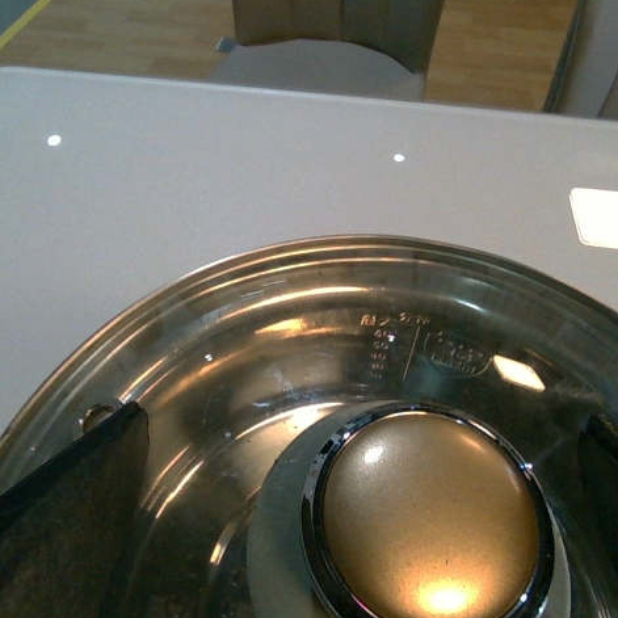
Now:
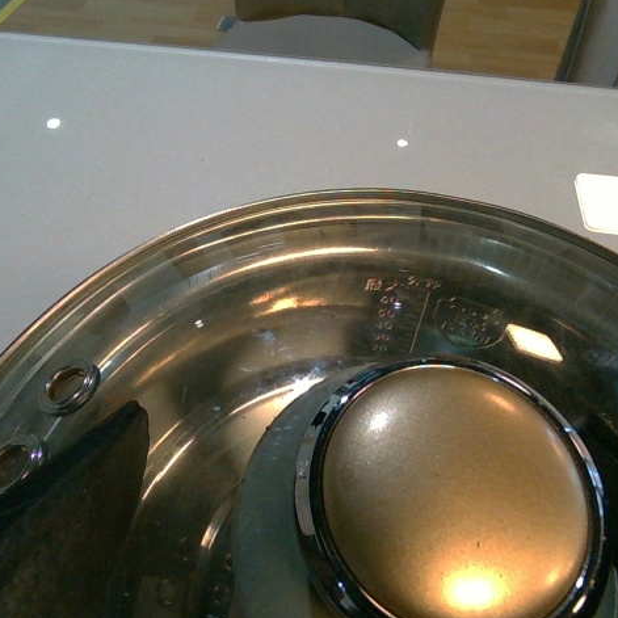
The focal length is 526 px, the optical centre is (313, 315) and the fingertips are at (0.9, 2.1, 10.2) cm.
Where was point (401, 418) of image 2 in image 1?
[387, 459]
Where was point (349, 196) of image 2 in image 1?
[346, 241]
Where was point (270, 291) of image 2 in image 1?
[274, 327]
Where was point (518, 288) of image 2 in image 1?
[501, 325]
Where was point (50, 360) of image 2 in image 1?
[77, 395]
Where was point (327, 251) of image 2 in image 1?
[326, 290]
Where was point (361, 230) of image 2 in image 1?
[357, 271]
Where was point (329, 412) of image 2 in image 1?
[329, 452]
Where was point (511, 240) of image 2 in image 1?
[494, 281]
